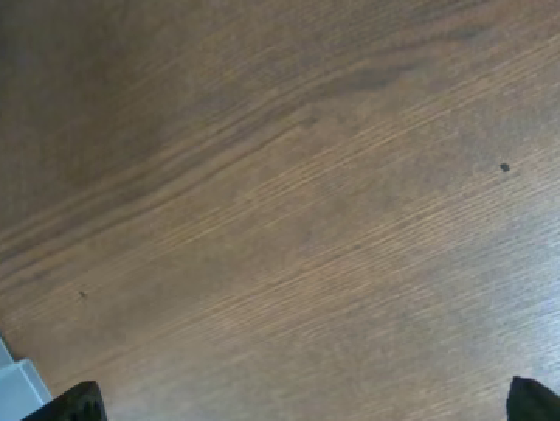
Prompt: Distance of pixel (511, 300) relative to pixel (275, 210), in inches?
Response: 5.5

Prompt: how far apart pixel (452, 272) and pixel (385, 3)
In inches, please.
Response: 5.9

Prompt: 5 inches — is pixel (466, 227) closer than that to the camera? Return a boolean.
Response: false

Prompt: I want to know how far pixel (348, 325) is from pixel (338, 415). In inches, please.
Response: 2.2

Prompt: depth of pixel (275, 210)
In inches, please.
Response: 11.4

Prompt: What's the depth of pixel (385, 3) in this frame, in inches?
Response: 10.5

